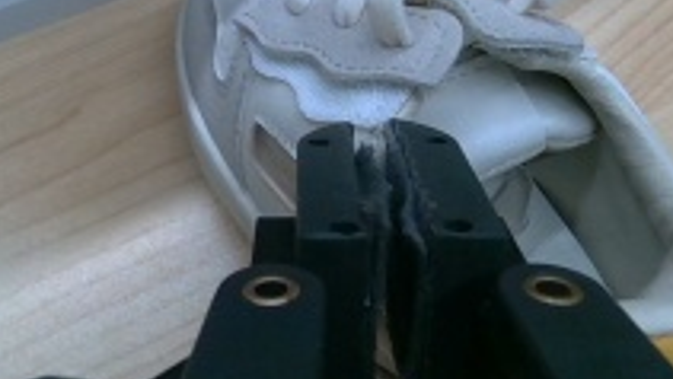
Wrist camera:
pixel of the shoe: (425, 23)
